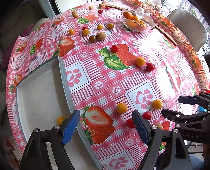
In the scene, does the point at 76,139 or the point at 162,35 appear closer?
the point at 76,139

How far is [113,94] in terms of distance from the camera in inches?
6.91

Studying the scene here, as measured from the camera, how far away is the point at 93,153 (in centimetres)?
13.1

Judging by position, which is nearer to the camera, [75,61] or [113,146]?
[113,146]

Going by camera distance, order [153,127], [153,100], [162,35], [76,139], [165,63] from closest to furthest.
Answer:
1. [153,127]
2. [76,139]
3. [153,100]
4. [165,63]
5. [162,35]

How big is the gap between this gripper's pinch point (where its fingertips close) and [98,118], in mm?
47

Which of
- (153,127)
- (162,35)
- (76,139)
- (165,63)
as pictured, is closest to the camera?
(153,127)

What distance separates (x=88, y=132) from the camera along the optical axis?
15.7cm

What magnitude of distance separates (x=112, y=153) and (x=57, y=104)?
0.578 feet

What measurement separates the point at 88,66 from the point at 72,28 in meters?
0.21

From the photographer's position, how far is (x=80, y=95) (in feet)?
0.57

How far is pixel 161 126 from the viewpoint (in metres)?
0.14

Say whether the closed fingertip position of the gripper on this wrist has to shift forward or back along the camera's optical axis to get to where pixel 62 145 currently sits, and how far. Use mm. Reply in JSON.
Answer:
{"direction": "back", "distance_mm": 78}

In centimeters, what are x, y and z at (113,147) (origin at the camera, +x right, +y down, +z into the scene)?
(1.7, 13.3, 15.0)

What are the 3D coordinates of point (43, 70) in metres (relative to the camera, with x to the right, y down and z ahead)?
(-0.178, -0.052, 0.176)

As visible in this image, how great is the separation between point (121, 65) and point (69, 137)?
0.587ft

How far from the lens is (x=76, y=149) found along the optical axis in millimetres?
143

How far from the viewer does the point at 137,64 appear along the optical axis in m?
0.19

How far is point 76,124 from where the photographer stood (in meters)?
0.10

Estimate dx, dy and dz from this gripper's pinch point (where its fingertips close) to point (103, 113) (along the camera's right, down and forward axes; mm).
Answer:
(-5, 16, 37)

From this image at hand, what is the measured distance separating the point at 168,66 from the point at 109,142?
273mm

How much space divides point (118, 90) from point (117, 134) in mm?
98

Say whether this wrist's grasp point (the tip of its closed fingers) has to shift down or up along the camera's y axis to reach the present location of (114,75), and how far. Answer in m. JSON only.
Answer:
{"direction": "up", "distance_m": 0.067}

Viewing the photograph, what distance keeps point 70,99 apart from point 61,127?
0.09 metres

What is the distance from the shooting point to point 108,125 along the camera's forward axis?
6.36 inches

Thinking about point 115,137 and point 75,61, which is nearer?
point 115,137

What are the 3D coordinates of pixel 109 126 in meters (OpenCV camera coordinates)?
(0.008, 0.080, 0.161)
